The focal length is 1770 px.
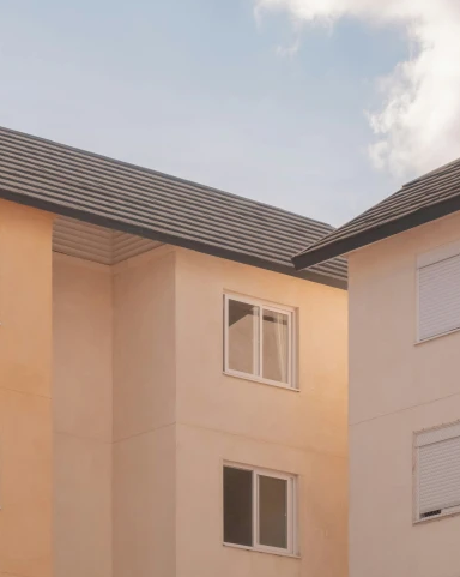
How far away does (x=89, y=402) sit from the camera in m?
31.2

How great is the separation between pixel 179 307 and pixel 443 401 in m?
5.19

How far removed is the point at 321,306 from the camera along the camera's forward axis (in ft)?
109

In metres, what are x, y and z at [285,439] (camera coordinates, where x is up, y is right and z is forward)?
(-2.71, 1.00, 31.75)

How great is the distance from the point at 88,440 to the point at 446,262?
7.09 meters

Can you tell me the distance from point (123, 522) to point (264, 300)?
15.7 ft

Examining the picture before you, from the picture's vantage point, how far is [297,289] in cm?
3278

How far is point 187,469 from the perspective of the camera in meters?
30.1

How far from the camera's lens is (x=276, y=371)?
106 ft

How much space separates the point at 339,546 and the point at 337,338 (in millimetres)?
3942

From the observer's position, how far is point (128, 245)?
103 ft

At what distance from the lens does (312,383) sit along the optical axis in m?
32.5

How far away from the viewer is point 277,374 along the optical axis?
32189 mm

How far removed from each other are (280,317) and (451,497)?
6088 millimetres

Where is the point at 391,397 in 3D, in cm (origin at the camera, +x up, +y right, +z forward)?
(-179, 265, 2912)

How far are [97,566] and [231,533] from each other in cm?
239

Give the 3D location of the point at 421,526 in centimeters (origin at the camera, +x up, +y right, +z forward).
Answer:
(-375, 302, 2796)

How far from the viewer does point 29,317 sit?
2873 centimetres
